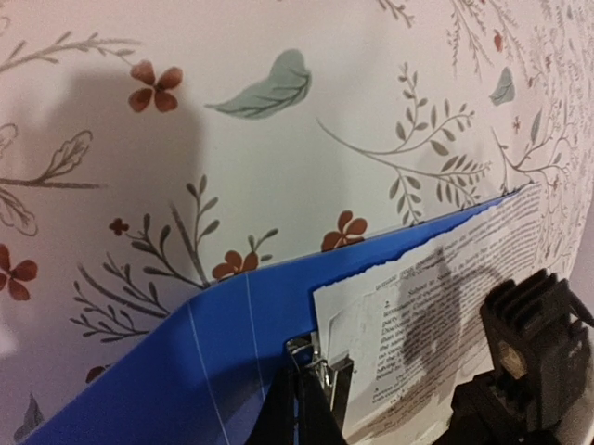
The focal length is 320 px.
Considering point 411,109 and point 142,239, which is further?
point 411,109

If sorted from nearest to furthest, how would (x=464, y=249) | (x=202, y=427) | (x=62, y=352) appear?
1. (x=62, y=352)
2. (x=202, y=427)
3. (x=464, y=249)

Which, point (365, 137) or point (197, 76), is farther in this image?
point (365, 137)

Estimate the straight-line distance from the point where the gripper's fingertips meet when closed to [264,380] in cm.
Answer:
1.0

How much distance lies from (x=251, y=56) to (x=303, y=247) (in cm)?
5.3

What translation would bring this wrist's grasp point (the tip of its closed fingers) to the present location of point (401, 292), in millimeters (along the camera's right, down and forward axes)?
(40, -24, 21)

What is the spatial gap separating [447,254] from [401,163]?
52mm

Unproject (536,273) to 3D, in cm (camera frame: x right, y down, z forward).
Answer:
(7.8, 1.8, 8.0)

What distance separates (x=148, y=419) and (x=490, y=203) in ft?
0.571

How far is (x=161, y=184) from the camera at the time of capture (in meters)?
0.066

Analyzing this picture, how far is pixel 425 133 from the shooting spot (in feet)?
0.342

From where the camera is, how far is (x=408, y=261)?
0.112 m

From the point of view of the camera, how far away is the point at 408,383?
5.39 inches

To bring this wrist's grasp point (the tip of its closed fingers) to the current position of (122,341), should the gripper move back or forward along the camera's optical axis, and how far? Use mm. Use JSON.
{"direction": "back", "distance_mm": 23}

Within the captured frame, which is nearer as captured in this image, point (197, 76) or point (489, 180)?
point (197, 76)

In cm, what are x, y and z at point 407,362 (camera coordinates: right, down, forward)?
(5.2, 6.7, 13.0)

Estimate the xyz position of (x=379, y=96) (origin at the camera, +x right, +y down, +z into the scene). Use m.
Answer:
(0.026, -0.037, 0.090)

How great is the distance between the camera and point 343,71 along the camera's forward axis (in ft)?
0.268

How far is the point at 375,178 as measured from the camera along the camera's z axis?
0.318 ft

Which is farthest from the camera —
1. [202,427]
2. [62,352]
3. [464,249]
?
[464,249]

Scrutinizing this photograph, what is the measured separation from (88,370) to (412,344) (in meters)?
0.126

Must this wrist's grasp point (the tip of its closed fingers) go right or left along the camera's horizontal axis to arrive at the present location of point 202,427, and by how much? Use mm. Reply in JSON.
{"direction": "left", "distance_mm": 30}

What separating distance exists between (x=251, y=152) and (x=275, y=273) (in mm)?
33

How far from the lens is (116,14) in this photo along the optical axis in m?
0.051

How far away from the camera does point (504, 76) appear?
0.418 ft

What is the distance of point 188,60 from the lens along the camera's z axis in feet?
0.202
